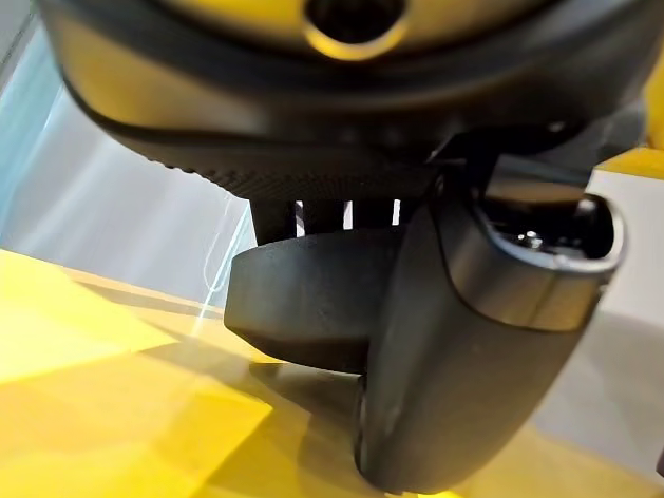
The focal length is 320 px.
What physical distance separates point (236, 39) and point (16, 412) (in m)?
0.092

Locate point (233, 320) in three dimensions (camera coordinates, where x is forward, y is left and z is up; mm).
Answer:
(112, 34, -25)

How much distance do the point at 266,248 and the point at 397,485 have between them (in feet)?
0.253

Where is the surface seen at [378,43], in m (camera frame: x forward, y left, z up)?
(0.044, -0.006, 0.028)

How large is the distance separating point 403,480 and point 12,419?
0.091m

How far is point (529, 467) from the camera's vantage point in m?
0.129

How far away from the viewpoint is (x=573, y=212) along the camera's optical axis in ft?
0.197

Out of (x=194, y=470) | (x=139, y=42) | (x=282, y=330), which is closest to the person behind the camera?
(x=139, y=42)

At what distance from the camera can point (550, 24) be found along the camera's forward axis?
0.041 metres

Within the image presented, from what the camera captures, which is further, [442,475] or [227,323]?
[227,323]

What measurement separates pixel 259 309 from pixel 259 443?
38 mm

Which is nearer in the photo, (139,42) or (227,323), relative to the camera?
(139,42)

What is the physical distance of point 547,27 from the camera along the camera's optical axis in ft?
0.137

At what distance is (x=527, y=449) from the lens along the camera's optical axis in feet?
0.471

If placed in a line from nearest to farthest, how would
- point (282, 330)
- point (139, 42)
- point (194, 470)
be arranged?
point (139, 42) < point (194, 470) < point (282, 330)

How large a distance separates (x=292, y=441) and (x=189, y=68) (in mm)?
89

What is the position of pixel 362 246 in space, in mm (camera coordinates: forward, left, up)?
(87, -9, 1)

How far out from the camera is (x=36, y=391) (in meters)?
0.082

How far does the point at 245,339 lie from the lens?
0.113 meters

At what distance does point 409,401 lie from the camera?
2.60 inches

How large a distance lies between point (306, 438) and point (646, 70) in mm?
108

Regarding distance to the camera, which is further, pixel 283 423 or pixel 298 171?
pixel 283 423

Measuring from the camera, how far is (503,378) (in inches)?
2.35
